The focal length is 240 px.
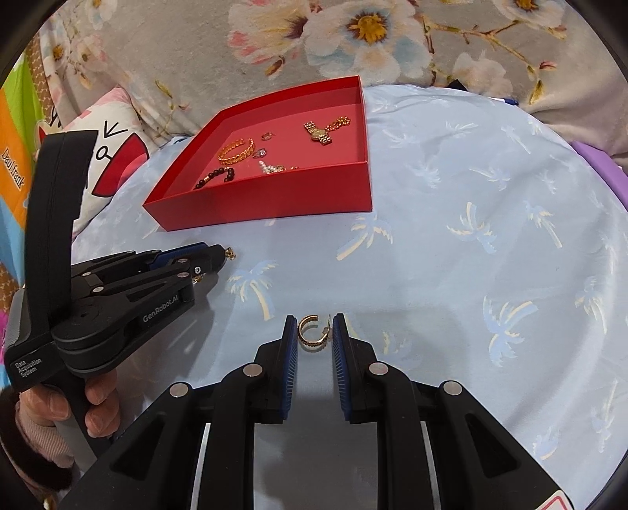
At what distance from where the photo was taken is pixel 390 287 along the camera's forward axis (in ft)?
0.485

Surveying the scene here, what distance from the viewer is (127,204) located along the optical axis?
0.373 meters

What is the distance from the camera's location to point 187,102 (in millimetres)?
432

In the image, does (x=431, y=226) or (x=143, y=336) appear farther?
(x=431, y=226)

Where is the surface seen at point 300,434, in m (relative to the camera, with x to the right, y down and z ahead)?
(-0.008, 0.089, 0.104)

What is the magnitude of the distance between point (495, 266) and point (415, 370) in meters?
0.093

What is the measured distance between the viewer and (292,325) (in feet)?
0.378

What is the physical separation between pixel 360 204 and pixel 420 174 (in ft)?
0.267

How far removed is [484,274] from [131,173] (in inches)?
27.48

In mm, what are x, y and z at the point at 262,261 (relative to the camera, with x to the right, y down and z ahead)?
(-41, -1, 186)

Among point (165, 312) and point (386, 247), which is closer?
point (165, 312)

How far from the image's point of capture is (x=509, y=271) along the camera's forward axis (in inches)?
5.12

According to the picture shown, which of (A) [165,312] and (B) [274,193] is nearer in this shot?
(A) [165,312]

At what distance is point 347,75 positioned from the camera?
14.10 inches

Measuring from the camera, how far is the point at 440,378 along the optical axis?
105 millimetres

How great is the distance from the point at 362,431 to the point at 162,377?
5.52 inches

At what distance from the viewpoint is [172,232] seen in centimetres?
25.2

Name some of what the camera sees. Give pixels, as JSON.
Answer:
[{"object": "gold hoop earring", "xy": [311, 334]}]
